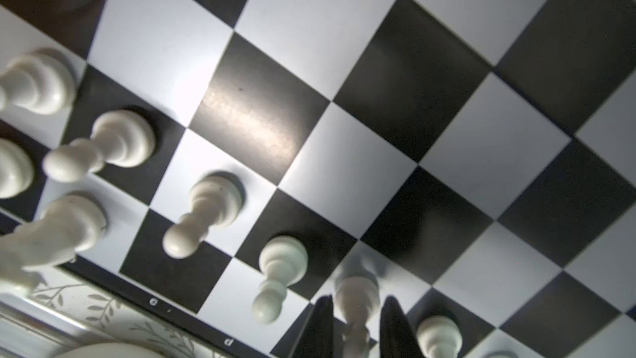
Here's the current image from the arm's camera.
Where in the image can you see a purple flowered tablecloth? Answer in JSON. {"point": null}
